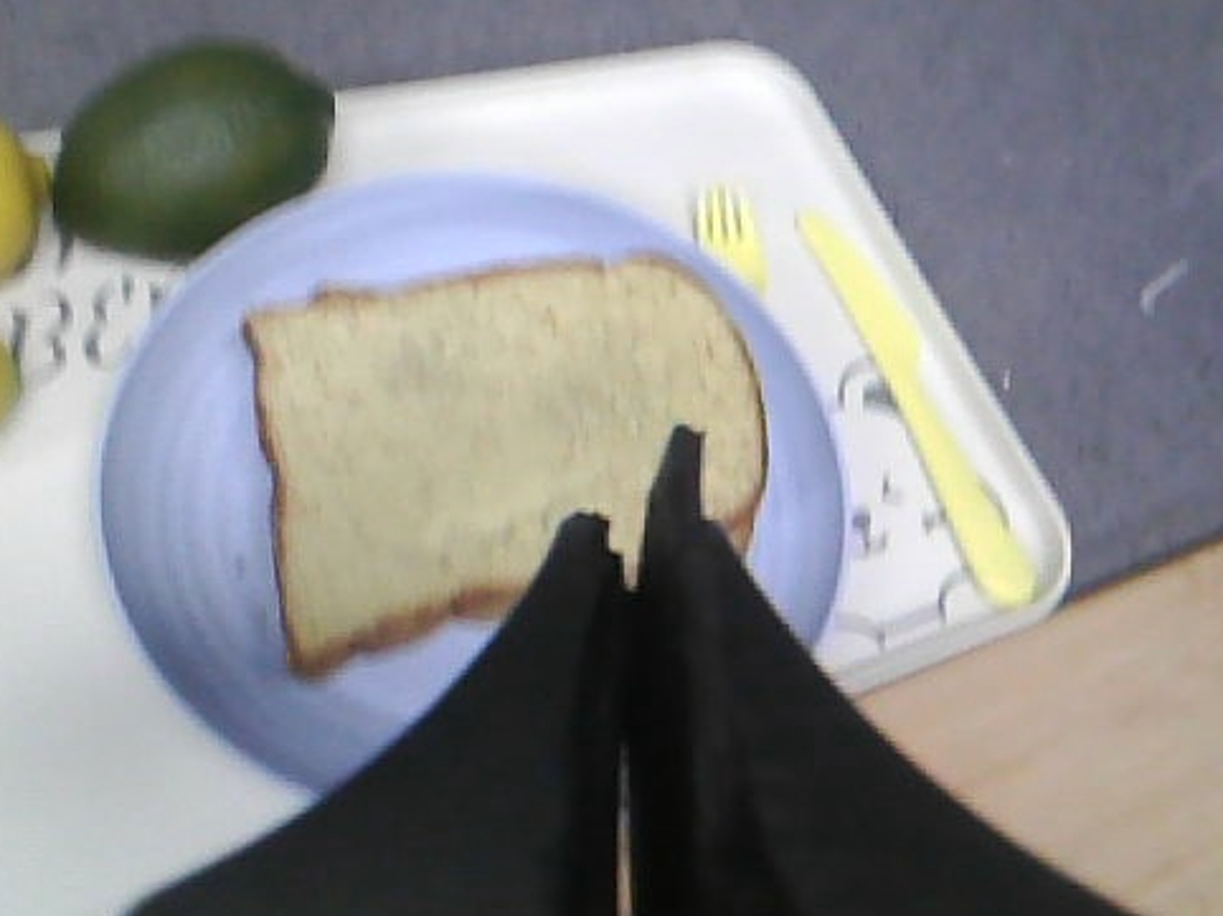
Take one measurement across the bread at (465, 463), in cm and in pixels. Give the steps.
Physical size ~ 13.6 cm
Edges: (275, 488), (761, 426)
Size in pixels = sqrt((761 - 275)**2 + (488 - 426)**2) = 490 px
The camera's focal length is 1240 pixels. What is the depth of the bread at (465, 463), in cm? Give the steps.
Distance from the camera = focal length * physical size / size in pixels = 1240 * 13.6 / 490 = 34.4 cm
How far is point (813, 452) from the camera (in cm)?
41.5
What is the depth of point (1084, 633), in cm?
42.3
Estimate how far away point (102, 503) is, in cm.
33.4
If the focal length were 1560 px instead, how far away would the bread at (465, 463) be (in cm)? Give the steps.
Distance from the camera = focal length * physical size / size in pixels = 1560 * 13.6 / 490 = 43.3 cm
